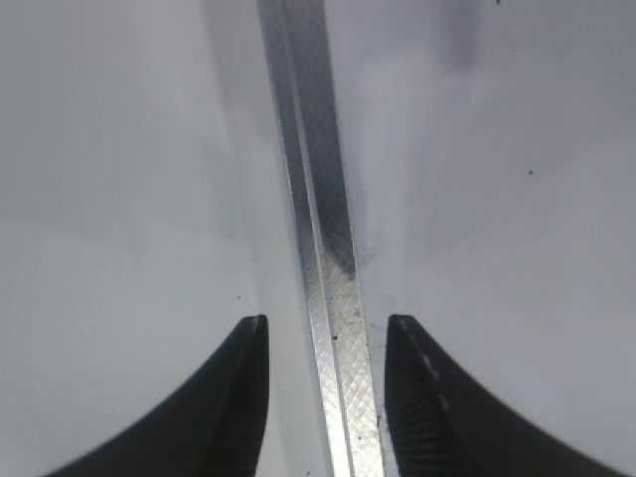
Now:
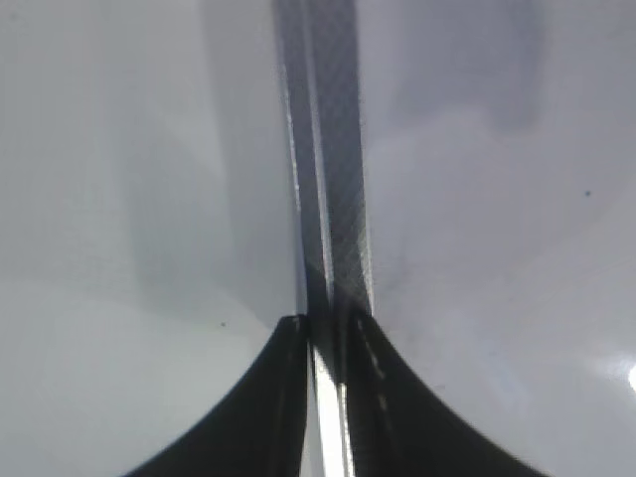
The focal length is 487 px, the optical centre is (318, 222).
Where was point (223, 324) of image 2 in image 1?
[238, 296]
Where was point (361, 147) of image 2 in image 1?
[342, 145]
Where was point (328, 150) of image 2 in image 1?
[316, 149]
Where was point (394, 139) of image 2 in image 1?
[368, 138]
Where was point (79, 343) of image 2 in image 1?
[123, 313]
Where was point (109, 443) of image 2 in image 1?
[148, 400]
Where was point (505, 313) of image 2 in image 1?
[473, 281]
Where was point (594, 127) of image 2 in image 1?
[534, 121]
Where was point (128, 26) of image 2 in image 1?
[158, 60]
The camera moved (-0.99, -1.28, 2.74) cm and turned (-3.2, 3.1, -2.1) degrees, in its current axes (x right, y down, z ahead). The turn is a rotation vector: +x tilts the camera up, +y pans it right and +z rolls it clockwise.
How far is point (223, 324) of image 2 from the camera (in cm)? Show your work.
Match in image 1: (238, 296)
Lens distortion: small
With the camera's turn undone = (238, 296) rotated by (3.2, -3.1, 2.1) degrees = (209, 266)
Parallax in y = 266 - 324 = -58 px
Pixels from centre = 266 - 222 = 44 px
Depth = (focal length * move down - pixels from centre * move ahead) / parallax = (487 * (-1.28) - 44 * 2.74) / (-58) = (-623.36 - 120.56) / (-58) = -743.92 / (-58) = 12.8 cm
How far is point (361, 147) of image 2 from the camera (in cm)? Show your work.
Match in image 1: (342, 145)
Lens distortion: small
With the camera's turn undone = (342, 145) rotated by (3.2, -3.1, 2.1) degrees = (319, 117)
Parallax in x = 319 - 361 = -42 px
Pixels from centre = 319 - 318 = 1 px
Depth = (focal length * move right - pixels from centre * move ahead) / parallax = (487 * (-0.99) - 1 * 2.74) / (-42) = (-482.13 - 2.74) / (-42) = -484.87 / (-42) = 11.5 cm
